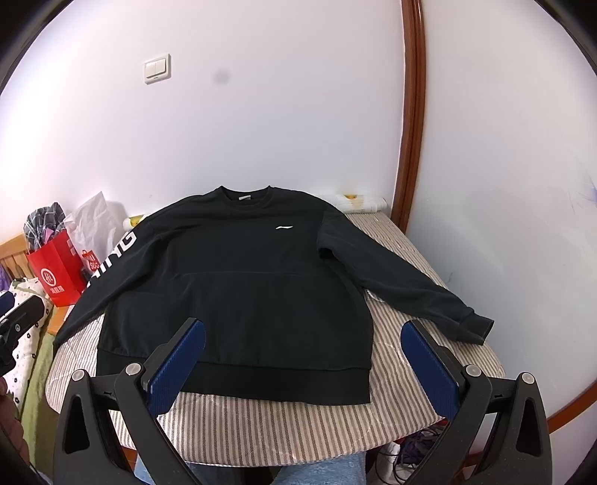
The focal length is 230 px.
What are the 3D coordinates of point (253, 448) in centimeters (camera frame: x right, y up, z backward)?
(-6.3, -25.5, -22.0)

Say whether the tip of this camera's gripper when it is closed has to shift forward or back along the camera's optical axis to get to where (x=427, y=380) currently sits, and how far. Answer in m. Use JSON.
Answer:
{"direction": "back", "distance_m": 0.052}

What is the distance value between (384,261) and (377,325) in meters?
0.13

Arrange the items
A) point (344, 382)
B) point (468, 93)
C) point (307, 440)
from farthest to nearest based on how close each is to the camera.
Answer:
point (468, 93), point (344, 382), point (307, 440)

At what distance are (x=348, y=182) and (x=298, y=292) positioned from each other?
1.556 ft

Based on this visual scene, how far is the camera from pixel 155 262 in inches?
20.32

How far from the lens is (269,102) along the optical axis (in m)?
0.57

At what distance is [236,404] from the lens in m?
0.27

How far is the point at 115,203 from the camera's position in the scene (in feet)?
2.13

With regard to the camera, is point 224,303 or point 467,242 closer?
point 224,303

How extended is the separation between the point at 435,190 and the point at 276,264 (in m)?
0.52

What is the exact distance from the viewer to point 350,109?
0.60 meters

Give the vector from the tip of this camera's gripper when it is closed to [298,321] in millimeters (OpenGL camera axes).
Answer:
(-6, -77, -256)

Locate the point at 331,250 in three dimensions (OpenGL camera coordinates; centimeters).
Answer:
(6.5, 1.0, -50.2)

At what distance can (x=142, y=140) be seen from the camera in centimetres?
55.4

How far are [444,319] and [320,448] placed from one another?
10.40 inches

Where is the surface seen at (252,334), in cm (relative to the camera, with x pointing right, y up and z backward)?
(-8.1, -12.9, -35.8)

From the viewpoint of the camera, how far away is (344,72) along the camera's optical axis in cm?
52.7

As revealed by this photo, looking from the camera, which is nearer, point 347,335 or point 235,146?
point 347,335

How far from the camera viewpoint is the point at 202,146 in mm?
612

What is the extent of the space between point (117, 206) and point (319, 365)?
87.3 centimetres

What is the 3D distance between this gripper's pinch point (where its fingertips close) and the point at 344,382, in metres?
0.22

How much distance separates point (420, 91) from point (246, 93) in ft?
1.75

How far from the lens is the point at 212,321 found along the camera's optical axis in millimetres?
374

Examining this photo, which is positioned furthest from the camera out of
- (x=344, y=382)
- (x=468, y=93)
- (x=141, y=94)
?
(x=141, y=94)

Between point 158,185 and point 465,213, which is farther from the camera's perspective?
point 158,185

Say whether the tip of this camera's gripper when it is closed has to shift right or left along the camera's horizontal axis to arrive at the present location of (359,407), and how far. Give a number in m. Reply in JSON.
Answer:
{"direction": "right", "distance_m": 0.081}
